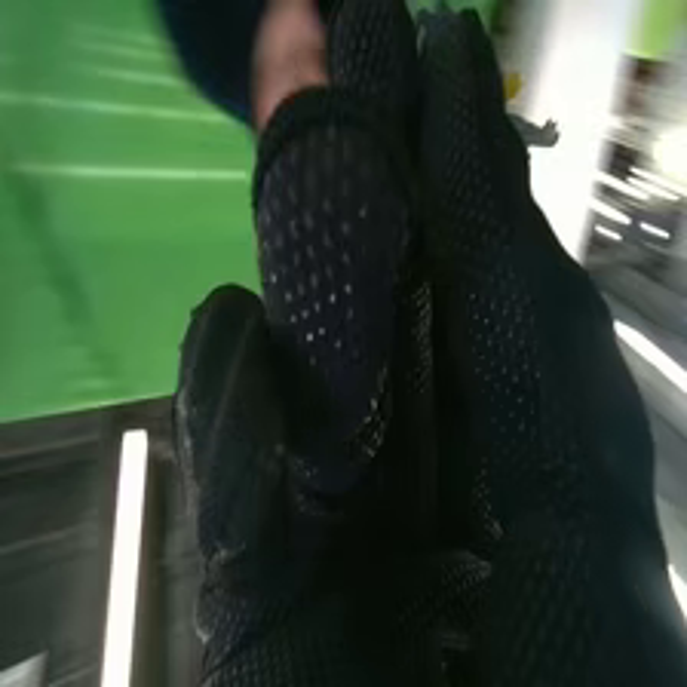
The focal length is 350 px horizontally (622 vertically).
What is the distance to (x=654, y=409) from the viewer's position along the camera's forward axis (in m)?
2.317

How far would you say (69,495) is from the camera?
1759mm

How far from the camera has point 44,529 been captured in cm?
164.8

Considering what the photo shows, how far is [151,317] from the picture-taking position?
1169mm

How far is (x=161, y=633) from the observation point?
156.3 centimetres

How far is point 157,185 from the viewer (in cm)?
106.9

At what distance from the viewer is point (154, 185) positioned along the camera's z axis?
106.5 centimetres

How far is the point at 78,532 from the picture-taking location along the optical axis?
167.7 cm

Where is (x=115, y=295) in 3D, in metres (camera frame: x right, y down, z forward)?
(-0.749, -0.083, 1.111)

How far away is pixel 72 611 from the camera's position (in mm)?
1504

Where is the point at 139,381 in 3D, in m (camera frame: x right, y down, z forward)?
(-0.723, 0.079, 1.202)
